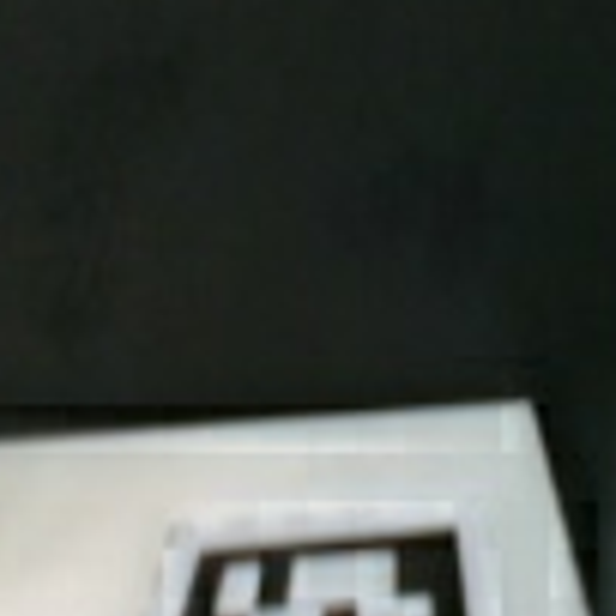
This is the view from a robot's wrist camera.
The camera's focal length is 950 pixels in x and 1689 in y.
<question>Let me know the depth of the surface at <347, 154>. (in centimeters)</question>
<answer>10.1</answer>
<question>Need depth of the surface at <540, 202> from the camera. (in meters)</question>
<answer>0.099</answer>
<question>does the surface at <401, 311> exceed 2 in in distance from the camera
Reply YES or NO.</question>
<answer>YES</answer>
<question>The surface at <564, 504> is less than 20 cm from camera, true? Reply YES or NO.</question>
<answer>YES</answer>
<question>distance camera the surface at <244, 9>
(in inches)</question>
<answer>3.9</answer>
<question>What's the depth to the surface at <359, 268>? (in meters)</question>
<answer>0.102</answer>
